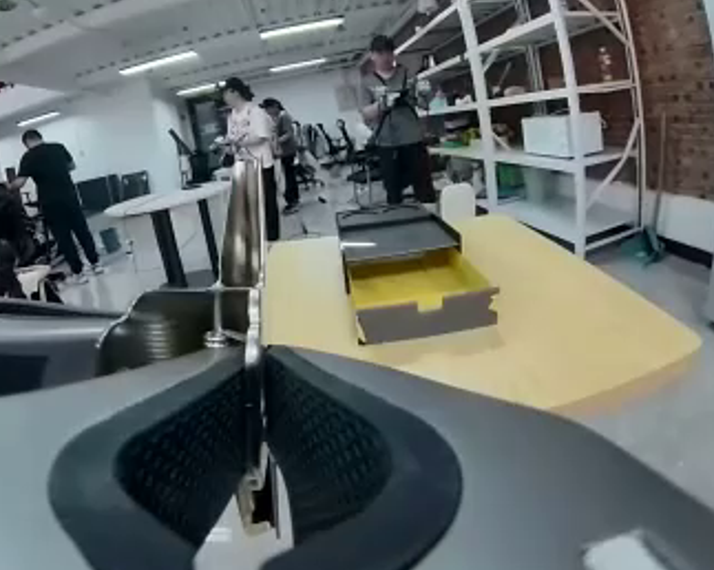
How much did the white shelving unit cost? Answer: Can't tell from the photo.
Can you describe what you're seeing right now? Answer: Past my gripper I see a grey box with an open, yellow-lined drawer on a light wooden-looking table, with several people, white shelves and a brick wall in the room behind it.
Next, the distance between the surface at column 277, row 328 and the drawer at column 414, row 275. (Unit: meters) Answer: 0.65
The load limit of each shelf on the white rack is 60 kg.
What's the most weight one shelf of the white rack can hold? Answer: 60 kg.
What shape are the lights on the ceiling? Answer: They are long, narrow strips.
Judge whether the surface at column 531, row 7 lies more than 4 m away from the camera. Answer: Yes.
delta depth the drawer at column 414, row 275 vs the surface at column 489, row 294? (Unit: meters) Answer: 0.39
